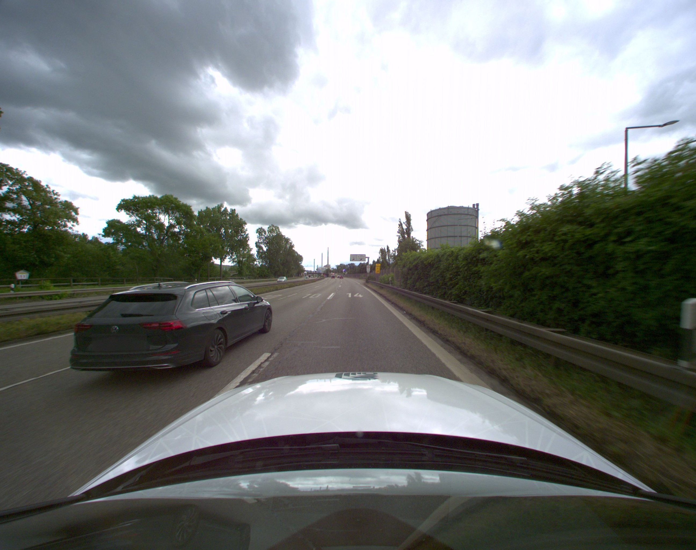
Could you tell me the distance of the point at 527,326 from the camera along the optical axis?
384 cm

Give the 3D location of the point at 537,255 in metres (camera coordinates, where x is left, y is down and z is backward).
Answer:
(-3.46, -0.34, -4.87)

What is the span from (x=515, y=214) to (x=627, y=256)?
1.85 meters

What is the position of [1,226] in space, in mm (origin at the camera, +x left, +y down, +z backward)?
(31338, -4142, -23216)

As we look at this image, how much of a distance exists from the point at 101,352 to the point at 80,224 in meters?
35.5

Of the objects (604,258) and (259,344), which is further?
(259,344)

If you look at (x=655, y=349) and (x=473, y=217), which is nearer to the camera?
(x=655, y=349)

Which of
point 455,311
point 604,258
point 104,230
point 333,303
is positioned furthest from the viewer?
point 104,230

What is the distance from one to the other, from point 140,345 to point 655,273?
591 centimetres

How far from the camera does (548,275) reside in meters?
4.51

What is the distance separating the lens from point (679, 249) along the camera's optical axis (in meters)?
2.71

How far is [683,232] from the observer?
263 centimetres

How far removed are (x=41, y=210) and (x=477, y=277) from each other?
4047 centimetres

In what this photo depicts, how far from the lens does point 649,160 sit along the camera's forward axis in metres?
3.32

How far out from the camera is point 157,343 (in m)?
3.16

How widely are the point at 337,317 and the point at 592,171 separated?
748 cm

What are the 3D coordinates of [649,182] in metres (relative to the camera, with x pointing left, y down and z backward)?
(-3.41, -1.04, -3.00)

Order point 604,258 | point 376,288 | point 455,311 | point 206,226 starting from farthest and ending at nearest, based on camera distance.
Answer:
1. point 206,226
2. point 376,288
3. point 455,311
4. point 604,258

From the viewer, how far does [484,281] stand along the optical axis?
6.14m

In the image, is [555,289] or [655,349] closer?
[655,349]

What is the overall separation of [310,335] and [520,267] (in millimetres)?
4989

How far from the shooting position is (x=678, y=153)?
313 cm

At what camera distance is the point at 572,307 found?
13.3 feet
